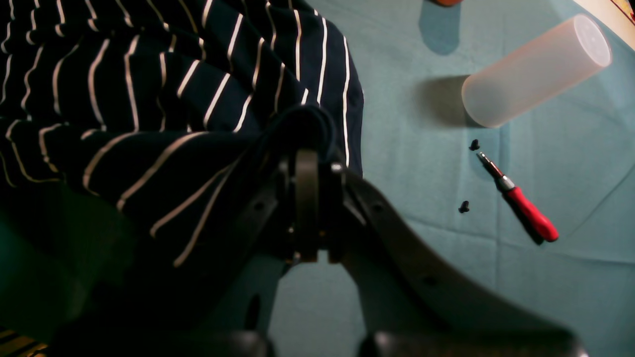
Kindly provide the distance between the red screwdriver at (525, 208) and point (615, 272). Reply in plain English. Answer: They're about 20.5 centimeters apart.
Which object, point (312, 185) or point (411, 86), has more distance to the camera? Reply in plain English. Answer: I think point (411, 86).
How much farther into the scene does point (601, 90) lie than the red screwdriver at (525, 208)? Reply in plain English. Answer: by 12.0 centimeters
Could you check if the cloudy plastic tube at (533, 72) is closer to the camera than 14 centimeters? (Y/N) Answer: N.
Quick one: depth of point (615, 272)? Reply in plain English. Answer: Depth: 39.9 centimeters.
